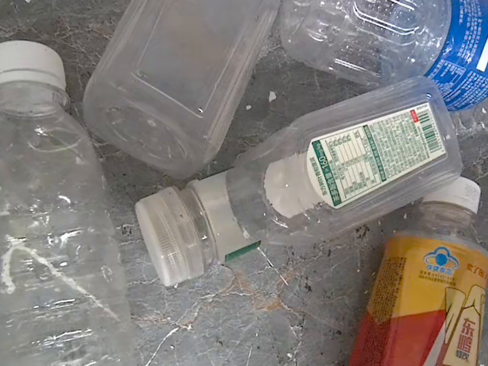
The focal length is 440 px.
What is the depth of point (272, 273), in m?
0.250
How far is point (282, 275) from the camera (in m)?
0.252
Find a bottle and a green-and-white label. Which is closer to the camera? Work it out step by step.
Bottle: pixel (170, 77), depth: about 17.6 cm
Green-and-white label: pixel (372, 153), depth: about 20.7 cm
Comparison: 17.6 < 20.7
Answer: bottle
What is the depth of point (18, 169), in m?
0.176
